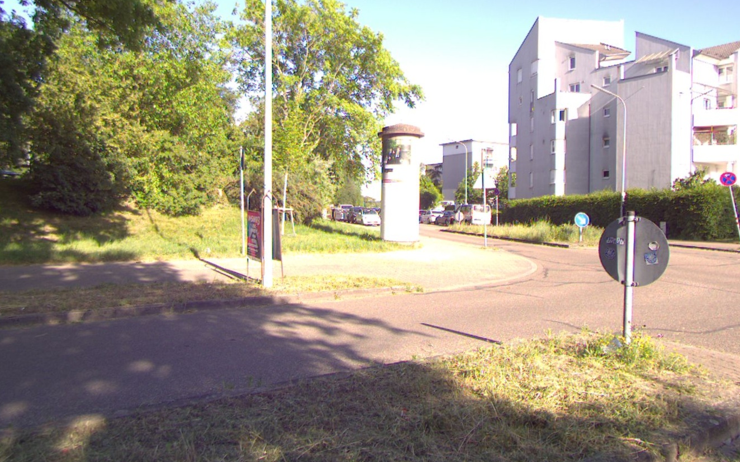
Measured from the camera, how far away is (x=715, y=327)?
7407 mm

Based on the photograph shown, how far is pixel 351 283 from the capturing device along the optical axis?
1025 cm

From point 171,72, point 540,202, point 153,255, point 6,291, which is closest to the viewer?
point 6,291

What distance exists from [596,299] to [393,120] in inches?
437

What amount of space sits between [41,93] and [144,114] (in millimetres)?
5130

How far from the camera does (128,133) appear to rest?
19.4 m

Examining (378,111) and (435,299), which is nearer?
(435,299)

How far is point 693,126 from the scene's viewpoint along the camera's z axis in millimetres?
46708

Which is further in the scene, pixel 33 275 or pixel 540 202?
pixel 540 202

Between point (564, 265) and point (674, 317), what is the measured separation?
7.17 m

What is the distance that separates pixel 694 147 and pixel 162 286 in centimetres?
4783

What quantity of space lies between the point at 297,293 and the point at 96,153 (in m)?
12.7

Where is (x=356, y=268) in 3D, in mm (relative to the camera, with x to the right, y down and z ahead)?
(-327, 832, 12743)

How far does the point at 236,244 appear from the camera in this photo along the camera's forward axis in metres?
15.2

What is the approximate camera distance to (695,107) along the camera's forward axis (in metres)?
45.9

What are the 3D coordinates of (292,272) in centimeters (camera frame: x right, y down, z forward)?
(-161, 81, 1125)

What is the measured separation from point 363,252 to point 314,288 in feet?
21.4

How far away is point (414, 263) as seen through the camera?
46.9 ft

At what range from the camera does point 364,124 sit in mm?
30497

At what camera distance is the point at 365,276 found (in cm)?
1088

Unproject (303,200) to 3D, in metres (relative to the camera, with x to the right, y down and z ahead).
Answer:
(-3.06, -1.34, 24.95)

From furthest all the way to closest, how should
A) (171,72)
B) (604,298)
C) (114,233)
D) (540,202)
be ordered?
(540,202), (171,72), (114,233), (604,298)

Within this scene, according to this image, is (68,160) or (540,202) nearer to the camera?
(68,160)
